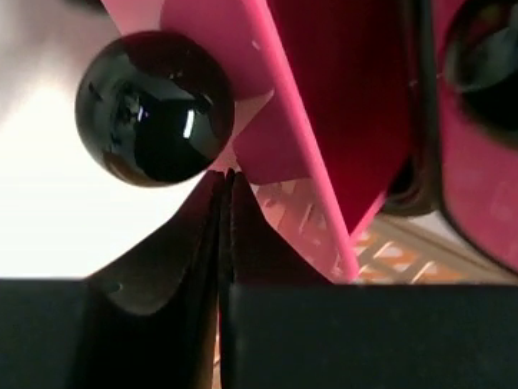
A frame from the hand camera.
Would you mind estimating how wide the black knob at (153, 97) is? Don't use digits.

Three centimetres.

